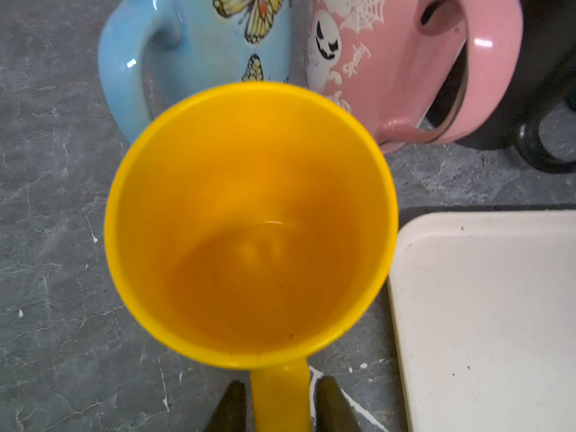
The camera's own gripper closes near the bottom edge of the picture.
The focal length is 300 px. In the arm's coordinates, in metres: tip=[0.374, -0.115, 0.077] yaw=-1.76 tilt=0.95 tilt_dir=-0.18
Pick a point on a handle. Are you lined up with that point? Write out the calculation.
Handle: pixel (277, 422)
Spot straight below the gripper: (278, 402)
Gap right in the picture ≈ 0.000 m
Gap up in the picture ≈ -0.004 m
Picture right, in the arm's axes = (cos(yaw), sin(yaw)) = (cos(-1.76), sin(-1.76)) = (-0.188, -0.982)
Picture up, in the arm's axes = (-sin(yaw), cos(yaw)) = (0.982, -0.188)
Move = gap right × picture right + gap up × picture up = 0.000 × (-0.188, -0.982) + (-0.004) × (0.982, -0.188) = (-0.004, 0.001) m
Target = tip + move = (0.374, -0.115) + (-0.004, 0.001) = (0.370, -0.114) m
Distance to move = √((-0.004)² + 0.001²) = 0.004 m
Lined up (within 0.02 m)? 0.004 < 0.02, so yes
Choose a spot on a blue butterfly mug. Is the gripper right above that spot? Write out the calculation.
Blue butterfly mug: pixel (209, 31)
Spot straight below the gripper: (278, 402)
Gap right in the picture ≈ -0.028 m
Gap up in the picture ≈ 0.131 m
Picture right, in the arm's axes = (cos(yaw), sin(yaw)) = (cos(-1.76), sin(-1.76)) = (-0.188, -0.982)
Picture up, in the arm's axes = (-sin(yaw), cos(yaw)) = (0.982, -0.188)
Move = gap right × picture right + gap up × picture up = -0.028 × (-0.188, -0.982) + 0.131 × (0.982, -0.188) = (0.134, 0.003) m
Target = tip + move = (0.374, -0.115) + (0.134, 0.003) = (0.508, -0.112) m
Distance to move = √(0.134² + 0.003²) = 0.134 m
Lined up (within 0.02 m)? 0.134 ≥ 0.02, so no
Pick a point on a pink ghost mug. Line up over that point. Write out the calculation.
Pink ghost mug: pixel (392, 29)
Spot straight below the gripper: (278, 402)
Gap right in the picture ≈ 0.050 m
Gap up in the picture ≈ 0.130 m
Picture right, in the arm's axes = (cos(yaw), sin(yaw)) = (cos(-1.76), sin(-1.76)) = (-0.188, -0.982)
Picture up, in the arm's axes = (-sin(yaw), cos(yaw)) = (0.982, -0.188)
Move = gap right × picture right + gap up × picture up = 0.050 × (-0.188, -0.982) + 0.130 × (0.982, -0.188) = (0.118, -0.074) m
Target = tip + move = (0.374, -0.115) + (0.118, -0.074) = (0.492, -0.189) m
Distance to move = √(0.118² + (-0.074)²) = 0.139 m
Already lined up (within 0.02 m)? 0.139 ≥ 0.02, so no
